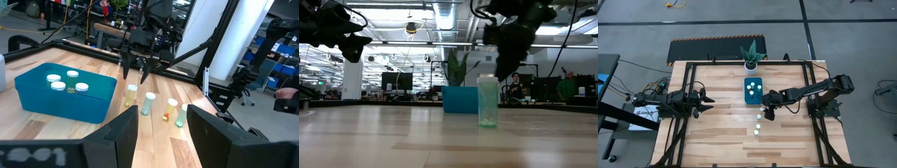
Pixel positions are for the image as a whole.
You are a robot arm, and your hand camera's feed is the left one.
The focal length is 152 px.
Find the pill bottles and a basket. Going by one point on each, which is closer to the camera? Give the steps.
Pill bottles: pixel (149, 102), depth ~ 40.8 cm
Basket: pixel (65, 101), depth ~ 30.2 cm
Depths: 30.2 < 40.8
Closer to the camera: basket
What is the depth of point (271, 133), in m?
2.326
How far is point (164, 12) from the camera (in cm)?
35.9
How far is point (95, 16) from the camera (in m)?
4.012
